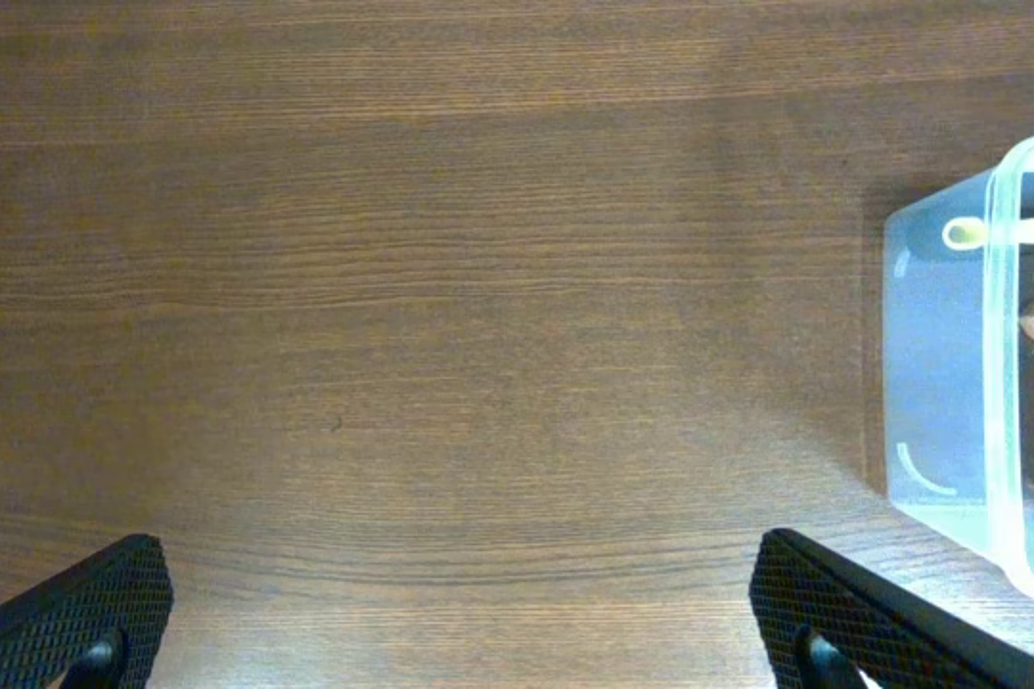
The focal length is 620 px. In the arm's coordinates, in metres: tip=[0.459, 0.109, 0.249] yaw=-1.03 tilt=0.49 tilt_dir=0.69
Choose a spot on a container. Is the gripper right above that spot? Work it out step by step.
Container: at (981, 245)
Spot straight below the gripper: (498, 417)
Offset right in the image ≈ 0.196 m
Offset up in the image ≈ 0.080 m
Image right, in the arm's axes = (cos(yaw), sin(yaw)) = (cos(-1.03), sin(-1.03)) = (0.515, -0.857)
Image up, in the arm's axes = (-sin(yaw), cos(yaw)) = (0.857, 0.515)
Move = offset right · image right + offset up · image up = 0.196 · (0.515, -0.857) + 0.080 · (0.857, 0.515) = (0.169, -0.127) m
Goal = tip + move = (0.459, 0.109) + (0.169, -0.127) = (0.628, -0.018) m
Distance to move = √(0.169² + (-0.127)²) = 0.211 m
Lined up (within 0.02 m)? 0.211 ≥ 0.02, so no
